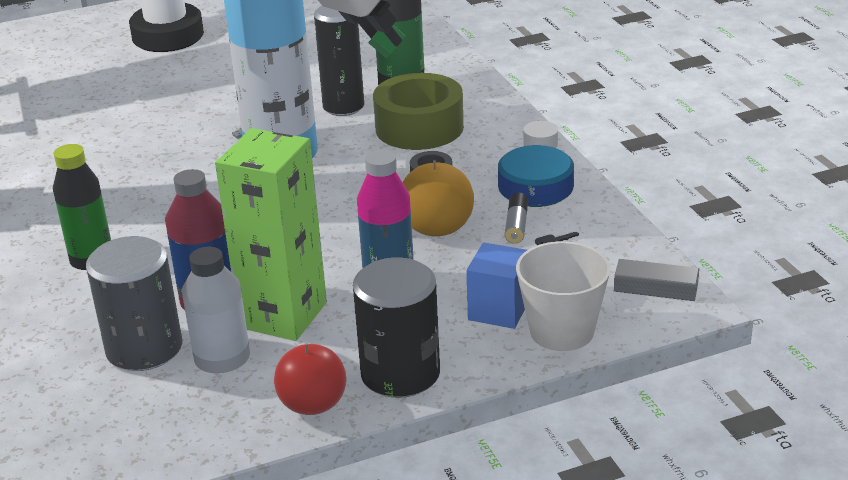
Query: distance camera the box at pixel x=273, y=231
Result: The distance between the lens and the box at pixel x=273, y=231 is 1.23 metres.
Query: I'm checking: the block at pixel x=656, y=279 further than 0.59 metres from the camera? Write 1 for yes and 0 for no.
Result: 1
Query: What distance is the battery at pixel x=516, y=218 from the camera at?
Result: The picture puts the battery at pixel x=516, y=218 at a depth of 1.42 metres.
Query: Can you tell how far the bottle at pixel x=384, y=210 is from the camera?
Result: The camera is separated from the bottle at pixel x=384, y=210 by 1.29 metres.
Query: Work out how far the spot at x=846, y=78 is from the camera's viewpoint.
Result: The distance between the lens and the spot at x=846, y=78 is 3.04 metres.
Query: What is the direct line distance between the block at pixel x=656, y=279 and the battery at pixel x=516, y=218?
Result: Taking depth into account, the block at pixel x=656, y=279 and the battery at pixel x=516, y=218 are 0.18 metres apart.
